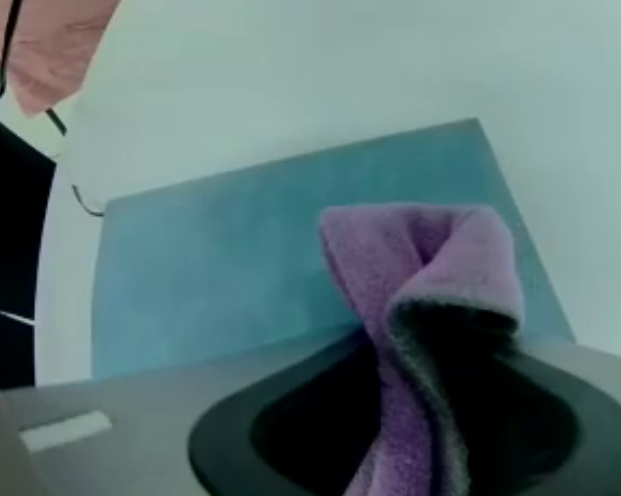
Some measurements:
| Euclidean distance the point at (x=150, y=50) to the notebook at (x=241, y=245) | 206 millimeters |
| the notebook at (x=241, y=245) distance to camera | 160 millimeters |
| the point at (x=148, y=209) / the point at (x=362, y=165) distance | 119 millimeters |
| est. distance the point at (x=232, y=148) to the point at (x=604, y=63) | 263 millimeters |
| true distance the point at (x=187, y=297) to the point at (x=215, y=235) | 32 millimeters |
